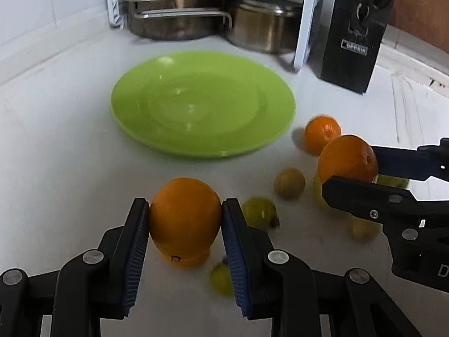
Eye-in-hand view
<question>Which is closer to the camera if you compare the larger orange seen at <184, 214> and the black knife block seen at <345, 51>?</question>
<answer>Closer: the larger orange</answer>
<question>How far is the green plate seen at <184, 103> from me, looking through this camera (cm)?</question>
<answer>Roughly 33.1 cm.</answer>
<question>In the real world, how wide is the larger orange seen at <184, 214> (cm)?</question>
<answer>It measures about 3.0 cm.</answer>
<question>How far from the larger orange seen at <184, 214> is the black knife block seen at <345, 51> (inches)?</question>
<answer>About 14.8 in.</answer>
